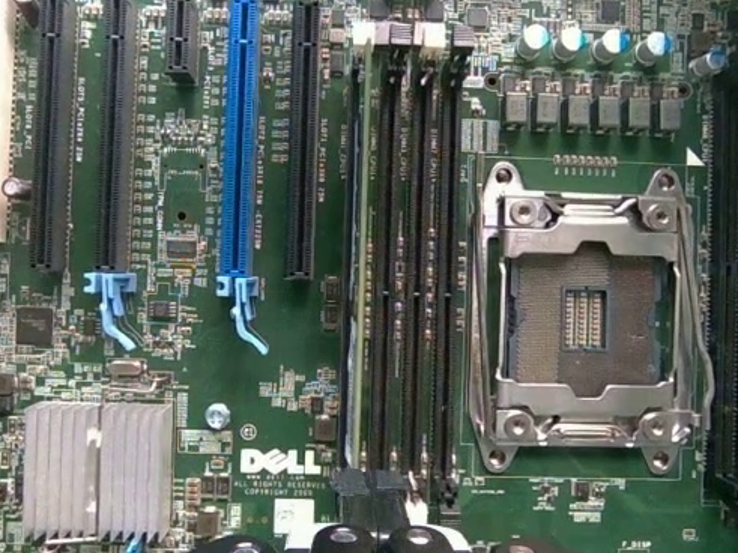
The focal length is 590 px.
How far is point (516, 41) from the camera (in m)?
0.20
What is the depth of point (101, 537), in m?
0.19
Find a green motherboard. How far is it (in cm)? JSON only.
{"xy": [191, 202], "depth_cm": 19.8}
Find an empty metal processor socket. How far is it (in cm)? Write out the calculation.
Position in the image: (592, 310)
Edge pixels: (588, 446), (591, 193)
Span in the image = sqrt((591 - 588)^2 + (446 - 193)^2) = 253 px
Real span: about 8.4 cm
Depth = focal length * real span / span in the image = 590 * 8.4 / 253 = 19.6 cm
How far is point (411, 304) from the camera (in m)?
0.20
